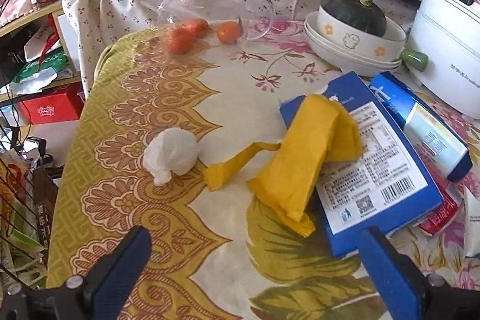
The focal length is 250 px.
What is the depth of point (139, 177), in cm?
20.8
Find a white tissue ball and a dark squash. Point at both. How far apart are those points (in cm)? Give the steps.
White tissue ball: at (174, 150), depth ≈ 19.4 cm
Dark squash: at (355, 10), depth ≈ 28.3 cm
Difference across the image ≈ 29.1 cm
Depth difference = 28.3 - 19.4 = 8.9 cm
Total distance = sqrt(difference across the image^2 + depth difference^2) = sqrt(29.1^2 + 8.9^2) = 30.4 cm
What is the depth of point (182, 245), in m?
0.175
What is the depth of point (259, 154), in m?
0.235
